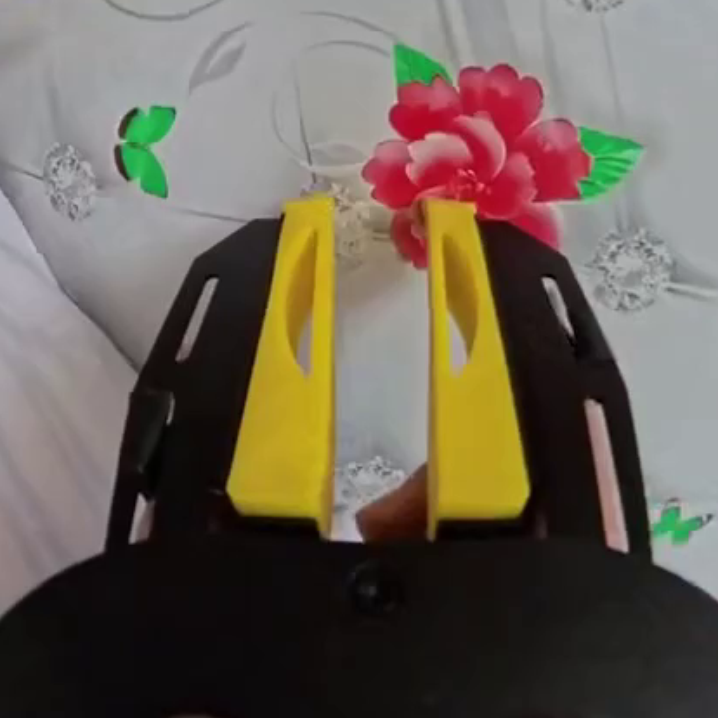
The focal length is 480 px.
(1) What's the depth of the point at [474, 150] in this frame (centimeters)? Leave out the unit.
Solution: 11.7
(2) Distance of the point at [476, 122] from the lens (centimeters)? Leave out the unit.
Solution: 11.4
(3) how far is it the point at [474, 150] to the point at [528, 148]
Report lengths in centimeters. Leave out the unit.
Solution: 1.4
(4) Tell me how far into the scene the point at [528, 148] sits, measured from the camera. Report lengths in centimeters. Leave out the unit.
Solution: 11.4
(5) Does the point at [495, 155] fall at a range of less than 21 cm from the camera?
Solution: yes
